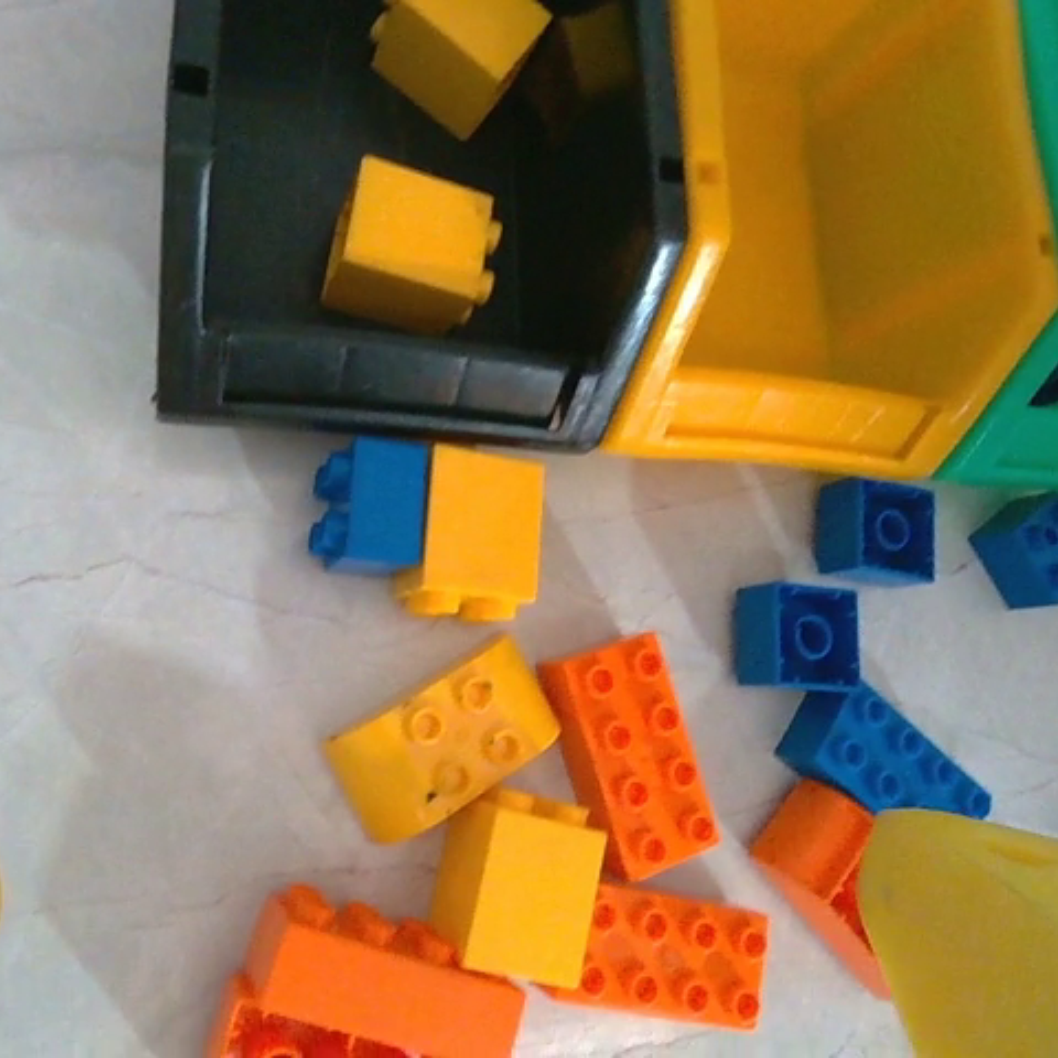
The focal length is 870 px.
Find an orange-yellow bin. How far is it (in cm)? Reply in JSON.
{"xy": [865, 285], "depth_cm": 29.6}
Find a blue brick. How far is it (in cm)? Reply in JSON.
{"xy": [851, 743], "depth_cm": 26.4}
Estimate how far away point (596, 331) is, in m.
0.227
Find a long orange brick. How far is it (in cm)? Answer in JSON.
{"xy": [347, 970], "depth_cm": 19.8}
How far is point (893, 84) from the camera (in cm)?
28.7
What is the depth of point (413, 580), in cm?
22.8
